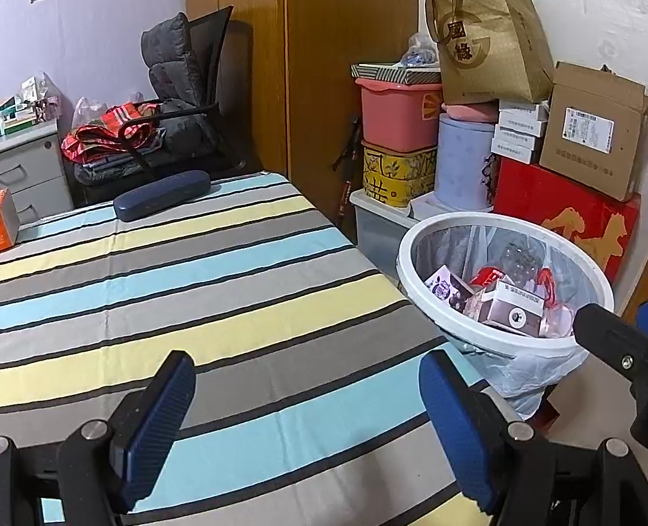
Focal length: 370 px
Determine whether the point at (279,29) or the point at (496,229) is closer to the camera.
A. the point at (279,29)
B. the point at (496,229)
B.
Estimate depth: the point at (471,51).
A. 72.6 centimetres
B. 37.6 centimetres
A.
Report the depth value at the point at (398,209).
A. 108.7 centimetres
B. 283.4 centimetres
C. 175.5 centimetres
A.
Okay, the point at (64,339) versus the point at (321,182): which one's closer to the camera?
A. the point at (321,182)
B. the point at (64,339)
B.
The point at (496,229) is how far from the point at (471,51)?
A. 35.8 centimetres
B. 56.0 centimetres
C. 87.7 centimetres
B.
